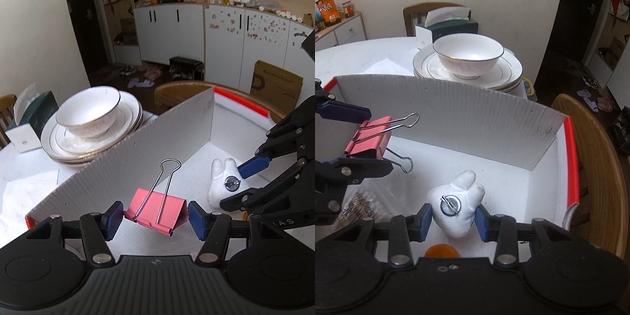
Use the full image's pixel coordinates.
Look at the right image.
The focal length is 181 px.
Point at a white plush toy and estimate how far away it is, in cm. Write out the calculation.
Pixel: (455, 208)
Edge pixels: (434, 220), (485, 192)
Size in the image = √((485 - 434)² + (220 - 192)²) = 58 px
Physical size ≈ 4.6 cm
Depth = focal length × physical size / size in the image = 181 × 4.6 / 58 = 14.4 cm
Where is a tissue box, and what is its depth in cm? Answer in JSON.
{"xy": [446, 26], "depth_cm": 33.5}
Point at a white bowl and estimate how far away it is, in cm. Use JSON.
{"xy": [469, 55], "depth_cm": 27.9}
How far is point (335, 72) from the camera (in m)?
0.378
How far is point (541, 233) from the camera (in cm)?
7.3
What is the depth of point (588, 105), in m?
1.456
